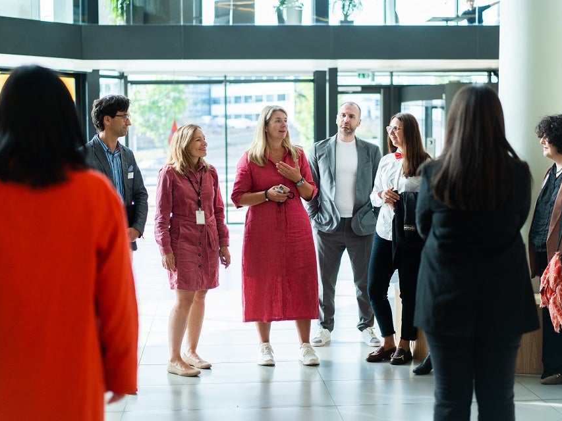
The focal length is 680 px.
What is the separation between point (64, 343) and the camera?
1.79 metres

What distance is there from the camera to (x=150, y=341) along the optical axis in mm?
5311

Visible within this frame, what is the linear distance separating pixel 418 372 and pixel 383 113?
28.5 feet

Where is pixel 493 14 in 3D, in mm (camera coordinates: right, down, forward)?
(3310, -3069, 10693)

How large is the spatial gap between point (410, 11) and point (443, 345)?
9042mm

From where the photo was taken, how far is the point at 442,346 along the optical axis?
2.51 m

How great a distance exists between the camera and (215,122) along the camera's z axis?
517 inches

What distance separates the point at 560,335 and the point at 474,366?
1.97 m

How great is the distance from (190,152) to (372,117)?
8566mm

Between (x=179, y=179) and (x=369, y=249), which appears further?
(x=369, y=249)

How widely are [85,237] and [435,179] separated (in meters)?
1.30

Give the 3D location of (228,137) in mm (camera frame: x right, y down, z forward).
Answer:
(-1009, -1410, 13207)

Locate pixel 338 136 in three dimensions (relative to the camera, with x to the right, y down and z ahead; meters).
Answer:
(0.44, -0.57, 5.24)

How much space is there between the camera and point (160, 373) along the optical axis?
14.7 feet

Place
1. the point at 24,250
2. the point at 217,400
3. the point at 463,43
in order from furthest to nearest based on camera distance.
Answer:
the point at 463,43, the point at 217,400, the point at 24,250

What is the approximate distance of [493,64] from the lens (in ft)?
37.6

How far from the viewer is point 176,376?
173 inches

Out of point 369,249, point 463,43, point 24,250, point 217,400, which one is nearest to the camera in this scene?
point 24,250

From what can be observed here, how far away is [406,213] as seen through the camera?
4308mm

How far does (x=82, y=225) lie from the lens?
5.84ft

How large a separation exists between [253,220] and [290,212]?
0.26m

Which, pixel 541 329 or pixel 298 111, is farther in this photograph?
pixel 298 111
